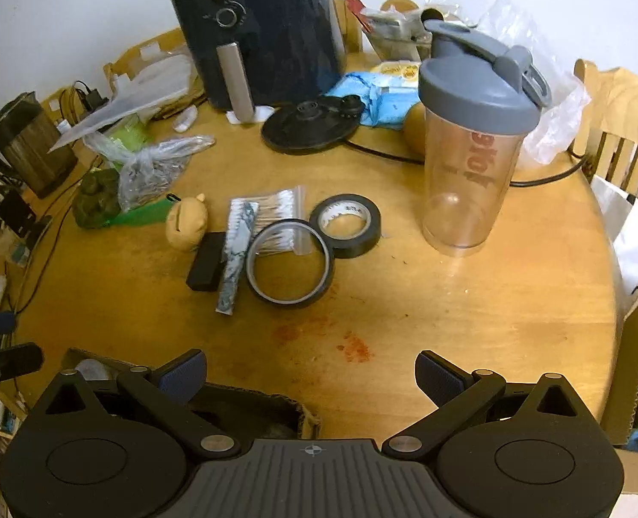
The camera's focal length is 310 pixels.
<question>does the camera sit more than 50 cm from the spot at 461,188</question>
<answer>No.</answer>
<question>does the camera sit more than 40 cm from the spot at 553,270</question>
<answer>No.</answer>
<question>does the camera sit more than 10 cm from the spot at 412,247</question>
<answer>Yes.</answer>
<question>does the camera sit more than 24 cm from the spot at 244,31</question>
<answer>Yes.</answer>
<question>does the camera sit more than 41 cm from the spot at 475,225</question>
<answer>No.</answer>
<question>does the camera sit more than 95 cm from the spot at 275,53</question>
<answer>No.</answer>
